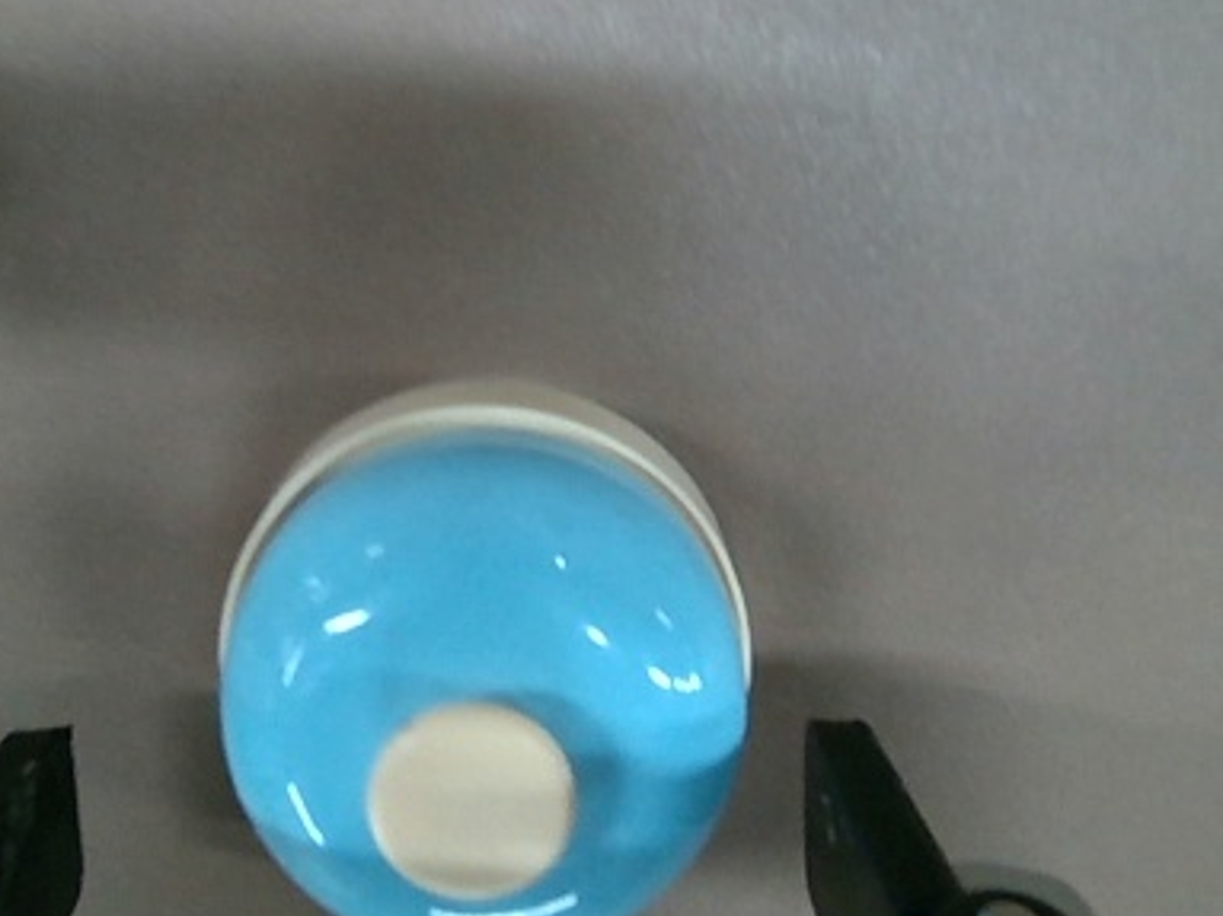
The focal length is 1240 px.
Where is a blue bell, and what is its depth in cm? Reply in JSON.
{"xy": [480, 706], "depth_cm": 11.8}
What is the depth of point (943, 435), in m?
0.15
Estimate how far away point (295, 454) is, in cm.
15.4
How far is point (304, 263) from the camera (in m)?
0.15
